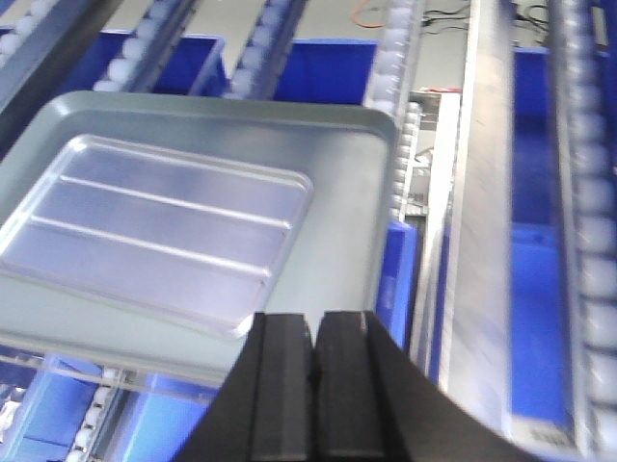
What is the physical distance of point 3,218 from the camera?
1.309 feet

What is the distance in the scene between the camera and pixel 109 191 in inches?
15.84

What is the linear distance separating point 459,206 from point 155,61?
397 mm

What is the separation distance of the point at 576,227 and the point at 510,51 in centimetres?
18.1

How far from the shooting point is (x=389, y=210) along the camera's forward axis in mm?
350

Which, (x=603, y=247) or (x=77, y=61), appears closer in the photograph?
(x=603, y=247)

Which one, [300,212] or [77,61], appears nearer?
[300,212]

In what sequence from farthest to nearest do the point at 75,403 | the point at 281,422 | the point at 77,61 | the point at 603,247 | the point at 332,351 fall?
the point at 75,403 → the point at 77,61 → the point at 603,247 → the point at 332,351 → the point at 281,422

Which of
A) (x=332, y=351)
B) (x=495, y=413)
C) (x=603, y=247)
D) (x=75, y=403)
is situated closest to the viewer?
(x=332, y=351)

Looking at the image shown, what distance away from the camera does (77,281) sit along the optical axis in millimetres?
349

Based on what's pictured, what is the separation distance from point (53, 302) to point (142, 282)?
0.212 ft

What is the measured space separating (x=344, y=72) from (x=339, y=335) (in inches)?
41.32

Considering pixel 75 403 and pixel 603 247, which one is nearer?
pixel 603 247

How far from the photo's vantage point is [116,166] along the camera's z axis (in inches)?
16.50

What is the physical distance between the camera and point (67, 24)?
55.5cm

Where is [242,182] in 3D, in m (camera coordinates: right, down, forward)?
(-0.055, -0.026, 0.391)

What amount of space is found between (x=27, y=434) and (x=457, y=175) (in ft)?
2.342

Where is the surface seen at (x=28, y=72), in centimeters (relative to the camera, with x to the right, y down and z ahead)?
(-30.1, -15.1, 51.2)

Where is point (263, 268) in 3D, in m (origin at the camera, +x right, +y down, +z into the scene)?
(-0.033, 0.039, 0.339)

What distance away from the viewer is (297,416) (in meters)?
0.078

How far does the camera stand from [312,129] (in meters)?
0.415

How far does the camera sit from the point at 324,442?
0.247 ft

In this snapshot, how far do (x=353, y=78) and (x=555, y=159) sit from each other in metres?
0.736
